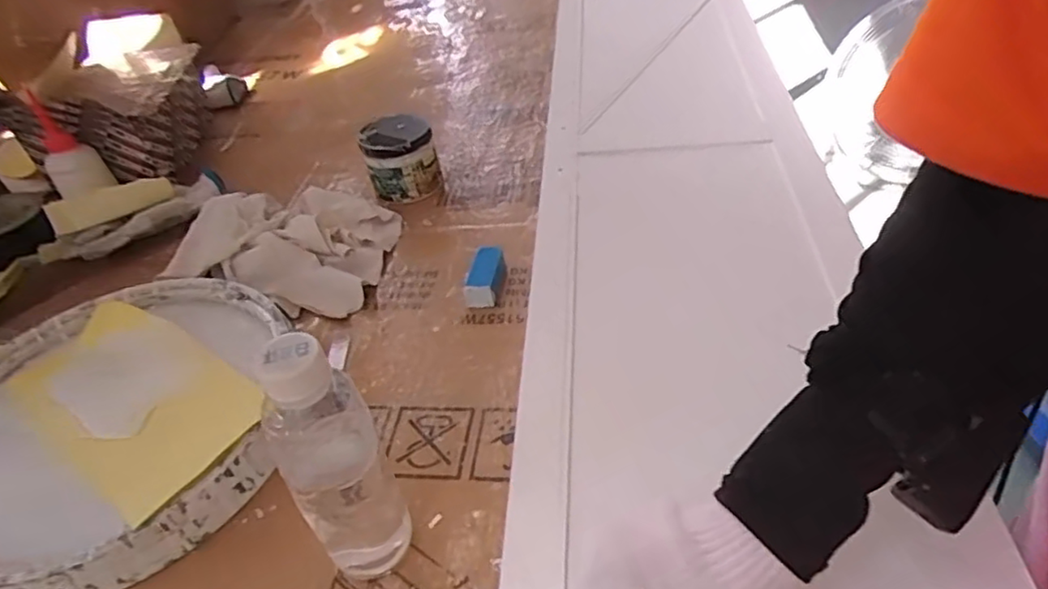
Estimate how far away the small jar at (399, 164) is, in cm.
74.6
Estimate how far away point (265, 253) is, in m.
0.645
